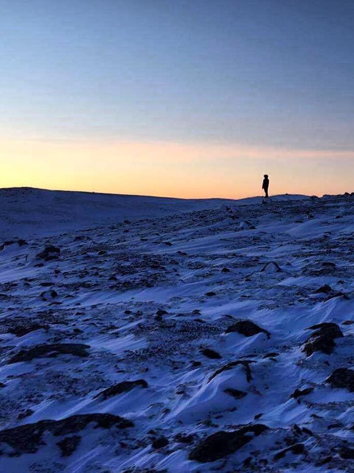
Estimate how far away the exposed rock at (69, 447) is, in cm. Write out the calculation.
Edge pixels: (58, 448), (81, 438)
True span ≈ 19.0 cm
Span in the image = √((81 − 58)² + (448 − 438)²) = 25 px
Focal length ≈ 510 px
Depth = focal length × true span / span in the image = 510 × 19.0 / 25 = 387.6 cm
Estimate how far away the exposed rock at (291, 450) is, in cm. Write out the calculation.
Edge pixels: (273, 456), (305, 448)
True span ≈ 22.2 cm
Span in the image = √((305 − 273)² + (456 − 448)²) = 33 px
Depth = focal length × true span / span in the image = 510 × 22.2 / 33 = 343.1 cm
